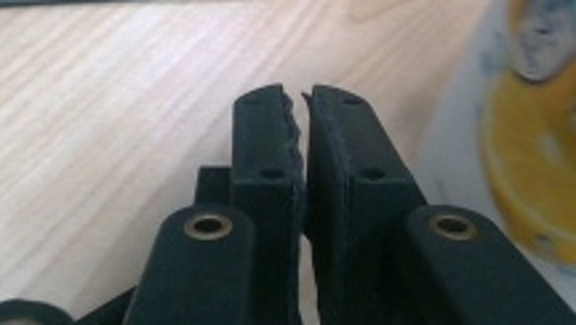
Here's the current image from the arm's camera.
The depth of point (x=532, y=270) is 0.068 m.
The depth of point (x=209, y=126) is 0.145 m.
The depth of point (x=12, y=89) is 0.142 m.
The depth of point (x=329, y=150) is 0.090 m.
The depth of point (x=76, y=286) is 0.123 m.
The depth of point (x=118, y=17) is 0.156 m.
